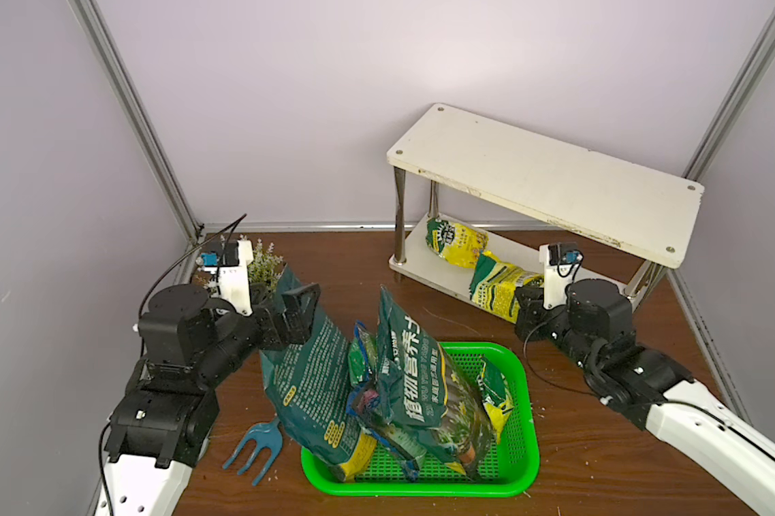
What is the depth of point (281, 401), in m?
0.677
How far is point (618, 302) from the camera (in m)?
0.561
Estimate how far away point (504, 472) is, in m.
0.853
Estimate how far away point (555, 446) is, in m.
0.880
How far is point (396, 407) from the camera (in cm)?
64.1
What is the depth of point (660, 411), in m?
0.519
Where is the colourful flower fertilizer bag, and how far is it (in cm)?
(364, 363), 78.2 cm
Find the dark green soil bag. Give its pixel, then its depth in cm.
(310, 381), 72.6 cm
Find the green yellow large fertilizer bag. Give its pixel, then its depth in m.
(421, 386), 0.726 m
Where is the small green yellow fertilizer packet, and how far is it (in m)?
(495, 388), 0.849 m
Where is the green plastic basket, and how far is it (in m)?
(382, 472), 0.854 m
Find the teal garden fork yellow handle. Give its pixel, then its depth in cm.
(259, 435), 89.0 cm
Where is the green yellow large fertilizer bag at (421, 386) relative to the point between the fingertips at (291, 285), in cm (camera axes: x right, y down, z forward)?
18.4, 14.9, 3.7
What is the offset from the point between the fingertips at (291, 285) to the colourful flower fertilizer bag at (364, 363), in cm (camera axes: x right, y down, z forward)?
9.5, 12.6, 9.3
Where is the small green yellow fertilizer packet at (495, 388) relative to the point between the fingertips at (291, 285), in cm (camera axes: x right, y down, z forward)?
31.7, 18.1, 16.0
